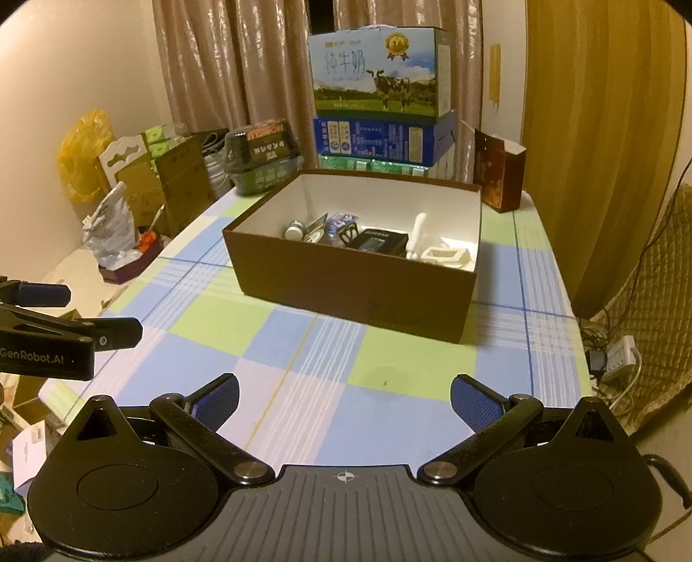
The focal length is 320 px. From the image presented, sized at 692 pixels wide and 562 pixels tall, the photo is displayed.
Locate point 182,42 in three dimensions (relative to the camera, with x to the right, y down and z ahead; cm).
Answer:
(-96.0, -151.4, 127.6)

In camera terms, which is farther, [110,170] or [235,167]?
[110,170]

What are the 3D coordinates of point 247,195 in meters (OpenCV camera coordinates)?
(-0.248, -0.263, 0.773)

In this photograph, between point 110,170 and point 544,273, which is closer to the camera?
point 544,273

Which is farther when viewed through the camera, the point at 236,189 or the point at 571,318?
the point at 236,189

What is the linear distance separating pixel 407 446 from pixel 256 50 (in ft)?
5.802

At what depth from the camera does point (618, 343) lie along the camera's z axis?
0.561 m

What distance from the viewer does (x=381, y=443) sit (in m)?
0.302

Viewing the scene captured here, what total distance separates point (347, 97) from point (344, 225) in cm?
28.1

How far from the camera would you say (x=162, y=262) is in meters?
0.593

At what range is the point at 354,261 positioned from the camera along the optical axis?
0.365 metres

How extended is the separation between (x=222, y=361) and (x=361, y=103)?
538 millimetres

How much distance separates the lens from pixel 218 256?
58.4 centimetres

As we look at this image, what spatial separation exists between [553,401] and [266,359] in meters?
0.356

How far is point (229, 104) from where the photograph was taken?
146.7 cm

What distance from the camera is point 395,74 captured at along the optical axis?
1.605 ft

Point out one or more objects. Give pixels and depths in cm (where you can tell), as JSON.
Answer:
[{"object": "brown open box", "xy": [359, 290], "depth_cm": 39.3}, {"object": "black case", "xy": [381, 240], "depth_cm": 48.4}, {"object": "small white bottle", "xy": [294, 230]}]

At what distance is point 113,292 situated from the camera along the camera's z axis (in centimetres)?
97.5
